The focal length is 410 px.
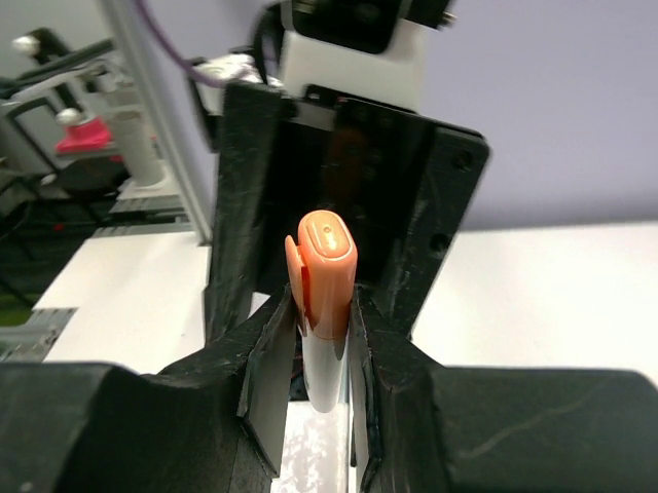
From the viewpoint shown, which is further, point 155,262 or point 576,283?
point 155,262

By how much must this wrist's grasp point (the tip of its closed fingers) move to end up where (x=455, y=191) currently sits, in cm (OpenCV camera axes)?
(5.0, -3.9, 0.3)

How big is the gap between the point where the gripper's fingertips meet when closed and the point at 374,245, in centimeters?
4.5

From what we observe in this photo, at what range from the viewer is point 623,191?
2.550ft

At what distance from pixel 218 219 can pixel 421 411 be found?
12.3 cm

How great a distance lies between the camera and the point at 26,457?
3.0 centimetres

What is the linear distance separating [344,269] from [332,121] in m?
0.076

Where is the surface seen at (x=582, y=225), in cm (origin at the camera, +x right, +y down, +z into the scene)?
(49.8, -3.7, 81.6)

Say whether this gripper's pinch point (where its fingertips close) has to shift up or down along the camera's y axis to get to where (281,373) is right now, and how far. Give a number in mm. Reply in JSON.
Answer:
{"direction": "down", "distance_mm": 18}

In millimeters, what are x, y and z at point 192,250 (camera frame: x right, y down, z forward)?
(-300, 13, 832)

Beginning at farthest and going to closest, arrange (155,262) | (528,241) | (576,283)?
(155,262)
(528,241)
(576,283)

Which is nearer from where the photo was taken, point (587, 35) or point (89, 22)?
point (587, 35)

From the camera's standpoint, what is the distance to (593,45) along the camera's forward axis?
24.15 inches

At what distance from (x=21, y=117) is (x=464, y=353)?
5.985 feet

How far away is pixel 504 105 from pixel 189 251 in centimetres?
65.4

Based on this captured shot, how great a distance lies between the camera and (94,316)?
71.7cm

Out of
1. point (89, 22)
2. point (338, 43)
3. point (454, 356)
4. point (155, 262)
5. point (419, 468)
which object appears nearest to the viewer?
point (419, 468)

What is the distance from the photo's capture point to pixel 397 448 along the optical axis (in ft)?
0.178

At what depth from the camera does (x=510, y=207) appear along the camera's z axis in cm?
80.5

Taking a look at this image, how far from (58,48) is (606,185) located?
4.530 feet

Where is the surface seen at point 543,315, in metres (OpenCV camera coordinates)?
(0.318, 0.112, 0.622)

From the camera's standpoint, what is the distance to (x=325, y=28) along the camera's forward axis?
156 mm

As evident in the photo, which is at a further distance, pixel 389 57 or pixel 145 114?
pixel 145 114

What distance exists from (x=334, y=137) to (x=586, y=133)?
0.712m

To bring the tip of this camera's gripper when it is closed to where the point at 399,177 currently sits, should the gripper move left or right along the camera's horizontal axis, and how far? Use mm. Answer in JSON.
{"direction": "right", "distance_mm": 31}

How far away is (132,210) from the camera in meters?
0.980

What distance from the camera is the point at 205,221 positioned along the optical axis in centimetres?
81.5
